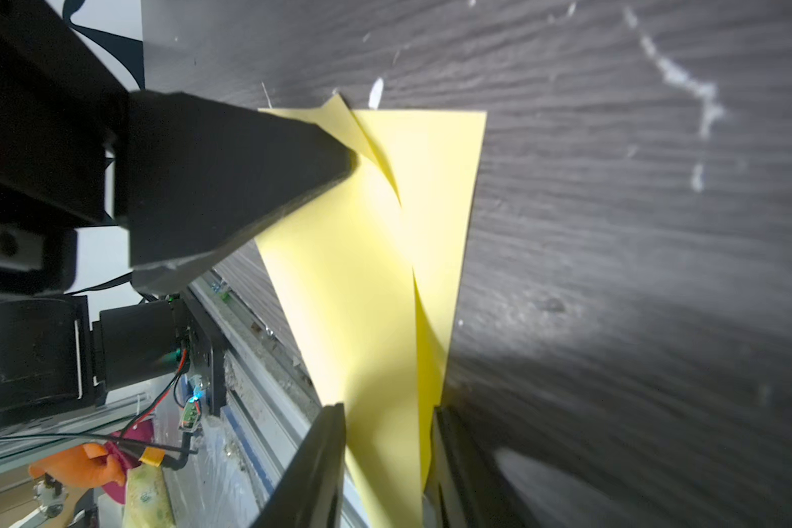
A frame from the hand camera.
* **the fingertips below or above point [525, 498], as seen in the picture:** Above
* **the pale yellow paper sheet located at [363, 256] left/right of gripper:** Left
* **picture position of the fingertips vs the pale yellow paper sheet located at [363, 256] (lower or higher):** Lower
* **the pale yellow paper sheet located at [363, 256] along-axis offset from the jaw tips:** 3.4 cm
